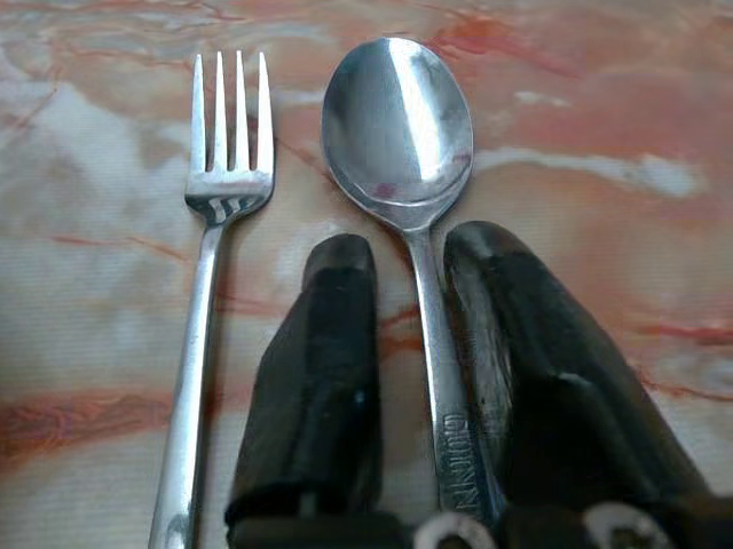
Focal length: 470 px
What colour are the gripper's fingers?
Black

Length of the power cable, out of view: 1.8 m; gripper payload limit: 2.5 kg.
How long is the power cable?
1.8 m

At what distance from the camera does the spoon at (399, 120) appear? (in centimetres) Digits only.
12.1

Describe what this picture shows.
A gripper's two fingers are on either side of a spoon's handle, with a fork lying to the left on a marble-patterned surface.

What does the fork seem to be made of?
The fork seems to be made of shiny metal, probably stainless steel.

Can you tell me whether pixel (458, 299) or pixel (356, 32) is closer to the camera?
pixel (458, 299)

